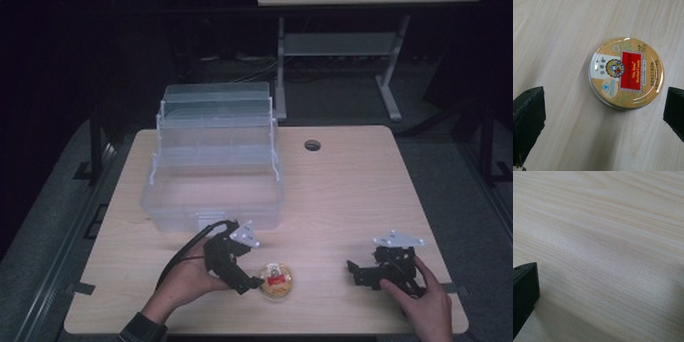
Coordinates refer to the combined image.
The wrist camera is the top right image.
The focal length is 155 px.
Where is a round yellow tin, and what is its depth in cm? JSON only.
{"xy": [626, 72], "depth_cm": 14.3}
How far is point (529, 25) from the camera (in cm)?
17.8
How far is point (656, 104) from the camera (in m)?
0.161
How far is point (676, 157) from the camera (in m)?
0.149
